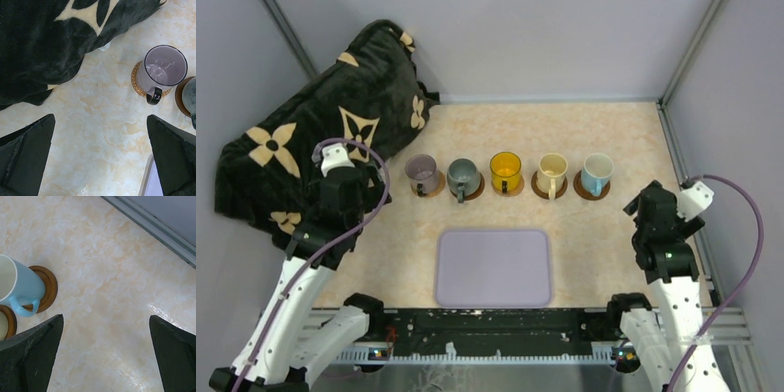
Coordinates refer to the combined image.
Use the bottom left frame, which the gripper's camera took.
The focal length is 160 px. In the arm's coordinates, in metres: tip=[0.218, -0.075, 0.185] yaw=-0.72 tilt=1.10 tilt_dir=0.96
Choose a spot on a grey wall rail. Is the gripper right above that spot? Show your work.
Grey wall rail: pixel (175, 241)
Going straight down, the gripper lands at: (124, 324)
Offset right in the picture ≈ 0.110 m
Offset up in the picture ≈ 0.172 m
Picture right, in the arm's axes = (cos(yaw), sin(yaw)) = (cos(-0.72), sin(-0.72)) = (0.752, -0.659)
Picture up, in the arm's axes = (-sin(yaw), cos(yaw)) = (0.659, 0.752)
Move = offset right × picture right + offset up × picture up = 0.110 × (0.752, -0.659) + 0.172 × (0.659, 0.752) = (0.196, 0.057) m
Goal = tip + move = (0.218, -0.075) + (0.196, 0.057) = (0.414, -0.018) m
Distance to move = √(0.196² + 0.057²) = 0.204 m
Lined up (within 0.02 m)? 0.204 ≥ 0.02, so no
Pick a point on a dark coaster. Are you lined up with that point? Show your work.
Dark coaster: pixel (47, 286)
Going straight down, the gripper lands at: (124, 324)
Offset right in the picture ≈ -0.166 m
Offset up in the picture ≈ 0.080 m
Picture right, in the arm's axes = (cos(yaw), sin(yaw)) = (cos(-0.72), sin(-0.72)) = (0.752, -0.659)
Picture up, in the arm's axes = (-sin(yaw), cos(yaw)) = (0.659, 0.752)
Move = offset right × picture right + offset up × picture up = -0.166 × (0.752, -0.659) + 0.080 × (0.659, 0.752) = (-0.072, 0.170) m
Goal = tip + move = (0.218, -0.075) + (-0.072, 0.170) = (0.146, 0.095) m
Distance to move = √((-0.072)² + 0.170²) = 0.185 m
Lined up (within 0.02 m)? 0.185 ≥ 0.02, so no
